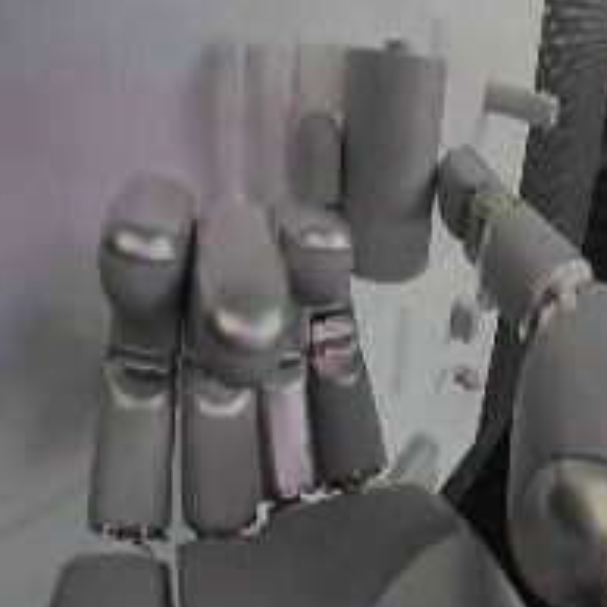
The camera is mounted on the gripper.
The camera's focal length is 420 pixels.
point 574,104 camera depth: 15.9 inches
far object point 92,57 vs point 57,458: point 57,458
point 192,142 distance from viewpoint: 5.1 inches
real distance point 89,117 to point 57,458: 3.5 inches
